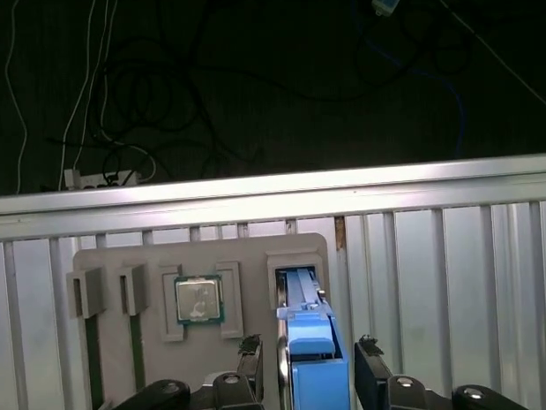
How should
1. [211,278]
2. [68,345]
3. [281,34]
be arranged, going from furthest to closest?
[281,34], [68,345], [211,278]

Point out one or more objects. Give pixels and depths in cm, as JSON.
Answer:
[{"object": "chip", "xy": [198, 299], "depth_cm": 26.6}, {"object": "grey holder", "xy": [123, 260], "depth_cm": 27.7}, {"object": "disk", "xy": [308, 379], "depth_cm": 12.6}]

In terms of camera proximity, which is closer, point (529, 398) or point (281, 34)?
point (529, 398)

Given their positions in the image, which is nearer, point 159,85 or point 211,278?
point 211,278

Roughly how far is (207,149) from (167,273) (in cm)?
88.7

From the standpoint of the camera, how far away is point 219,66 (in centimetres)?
111.1

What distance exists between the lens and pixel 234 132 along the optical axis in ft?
3.652

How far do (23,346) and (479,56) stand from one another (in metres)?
1.318

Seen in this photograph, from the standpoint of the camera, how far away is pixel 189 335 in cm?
27.8

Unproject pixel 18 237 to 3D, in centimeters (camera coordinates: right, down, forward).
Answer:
(-21.3, 2.7, 28.8)

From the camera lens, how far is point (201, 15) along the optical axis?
1.108 m

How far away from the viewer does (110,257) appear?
0.278 metres

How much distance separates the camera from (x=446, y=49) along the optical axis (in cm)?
109.5

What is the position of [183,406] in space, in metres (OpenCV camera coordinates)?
(-0.026, 0.057, 0.098)

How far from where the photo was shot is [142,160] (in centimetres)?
112.8

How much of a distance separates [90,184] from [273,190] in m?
1.011

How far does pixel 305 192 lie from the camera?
286 mm

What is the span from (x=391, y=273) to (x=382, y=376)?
184 millimetres
